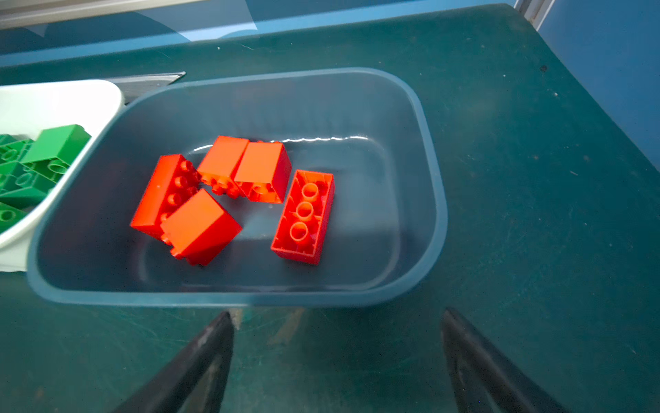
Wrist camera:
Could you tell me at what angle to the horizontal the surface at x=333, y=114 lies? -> ~85°
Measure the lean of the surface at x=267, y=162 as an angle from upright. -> ~88°
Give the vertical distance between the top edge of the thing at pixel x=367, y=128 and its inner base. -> ~64mm
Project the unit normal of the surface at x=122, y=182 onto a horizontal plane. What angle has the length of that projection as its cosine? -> ~8°
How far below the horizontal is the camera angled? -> ~62°
